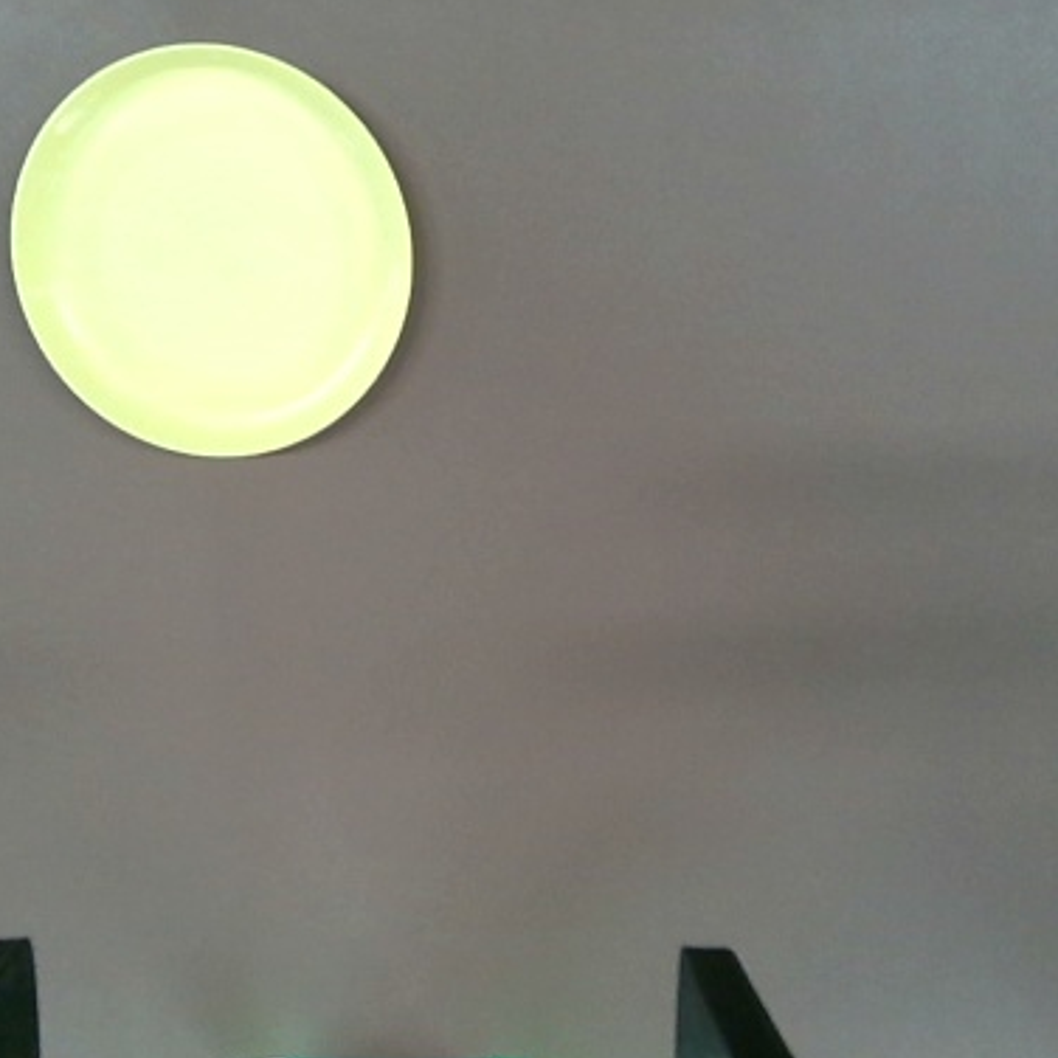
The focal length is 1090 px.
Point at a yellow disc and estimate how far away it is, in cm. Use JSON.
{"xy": [212, 249], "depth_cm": 51.2}
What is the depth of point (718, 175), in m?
0.51
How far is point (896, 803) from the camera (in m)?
0.61
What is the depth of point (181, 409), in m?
0.54
